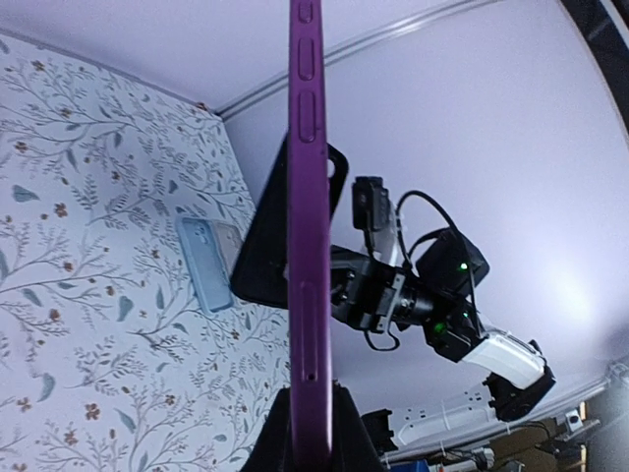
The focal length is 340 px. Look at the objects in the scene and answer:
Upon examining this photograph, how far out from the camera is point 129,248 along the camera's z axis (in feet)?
1.176

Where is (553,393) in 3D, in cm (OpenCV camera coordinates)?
(63.3, 42.4, 64.6)

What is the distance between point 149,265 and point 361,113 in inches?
21.94

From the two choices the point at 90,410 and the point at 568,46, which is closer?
the point at 90,410

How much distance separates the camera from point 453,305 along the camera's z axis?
35.8 cm

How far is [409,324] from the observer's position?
0.364 metres

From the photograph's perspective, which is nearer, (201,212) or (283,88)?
(201,212)

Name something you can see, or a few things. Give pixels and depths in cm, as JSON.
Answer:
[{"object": "phone", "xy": [307, 225], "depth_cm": 6.5}]

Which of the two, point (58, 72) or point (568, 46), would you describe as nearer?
point (58, 72)

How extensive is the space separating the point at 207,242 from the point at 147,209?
126 mm

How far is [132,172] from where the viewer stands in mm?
407

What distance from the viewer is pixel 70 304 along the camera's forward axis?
25.5 cm

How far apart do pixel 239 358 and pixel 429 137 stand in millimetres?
586

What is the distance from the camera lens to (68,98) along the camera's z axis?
0.321 metres

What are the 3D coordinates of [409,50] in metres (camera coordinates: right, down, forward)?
(0.228, -0.421, 0.681)

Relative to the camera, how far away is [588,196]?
599 mm

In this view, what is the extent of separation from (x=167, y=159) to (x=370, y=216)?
35.4cm

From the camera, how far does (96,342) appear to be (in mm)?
267
